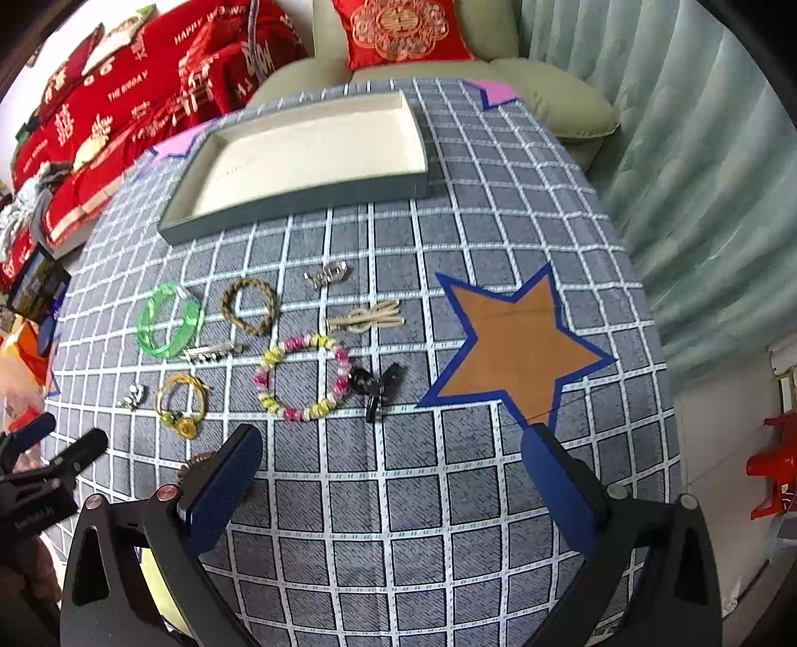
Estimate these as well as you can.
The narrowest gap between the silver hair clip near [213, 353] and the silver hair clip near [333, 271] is 7 centimetres.
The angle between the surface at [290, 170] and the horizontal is 0°.
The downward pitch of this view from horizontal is 66°.
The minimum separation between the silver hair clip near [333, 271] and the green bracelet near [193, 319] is 10 centimetres.
